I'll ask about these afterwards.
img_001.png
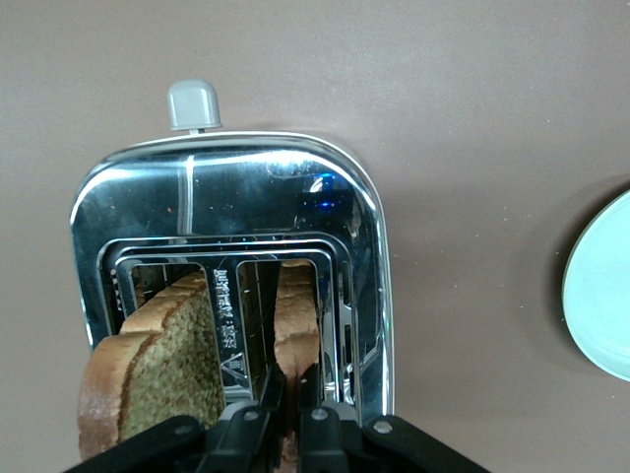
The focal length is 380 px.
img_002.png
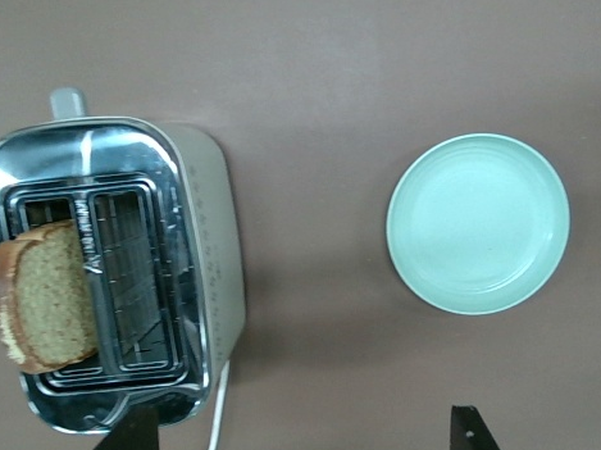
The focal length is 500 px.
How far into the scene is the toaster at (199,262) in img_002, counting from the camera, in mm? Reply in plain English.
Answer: In camera coordinates, the toaster at (199,262) in img_002 has a depth of 394 mm.
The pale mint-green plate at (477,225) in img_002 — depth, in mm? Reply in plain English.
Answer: The z-distance from the camera to the pale mint-green plate at (477,225) in img_002 is 542 mm.
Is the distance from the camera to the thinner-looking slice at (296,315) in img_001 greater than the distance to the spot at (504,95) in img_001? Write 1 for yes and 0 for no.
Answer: 0
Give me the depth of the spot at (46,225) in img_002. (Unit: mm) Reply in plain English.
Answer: The spot at (46,225) in img_002 has a depth from the camera of 392 mm.
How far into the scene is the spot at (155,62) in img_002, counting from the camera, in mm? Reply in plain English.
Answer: Looking through the camera, the spot at (155,62) in img_002 is about 539 mm away.
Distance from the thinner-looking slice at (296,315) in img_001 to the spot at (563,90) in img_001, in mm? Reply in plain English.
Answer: The segment joining the spot at (563,90) in img_001 and the thinner-looking slice at (296,315) in img_001 has a length of 298 mm.
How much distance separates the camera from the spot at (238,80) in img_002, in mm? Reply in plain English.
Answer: The spot at (238,80) in img_002 appears at a camera distance of 537 mm.
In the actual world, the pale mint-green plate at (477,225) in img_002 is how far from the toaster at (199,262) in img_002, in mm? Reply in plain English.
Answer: Between the pale mint-green plate at (477,225) in img_002 and the toaster at (199,262) in img_002, the distance is 315 mm.
